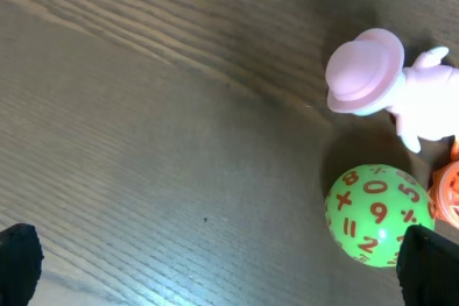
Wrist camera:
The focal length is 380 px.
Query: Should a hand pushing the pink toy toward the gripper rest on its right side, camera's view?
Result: yes
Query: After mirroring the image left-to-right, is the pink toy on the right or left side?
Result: left
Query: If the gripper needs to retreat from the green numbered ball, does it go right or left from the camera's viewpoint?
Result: left
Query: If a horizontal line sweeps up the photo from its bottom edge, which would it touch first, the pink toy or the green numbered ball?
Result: the green numbered ball
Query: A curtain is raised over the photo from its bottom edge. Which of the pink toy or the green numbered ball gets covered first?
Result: the green numbered ball
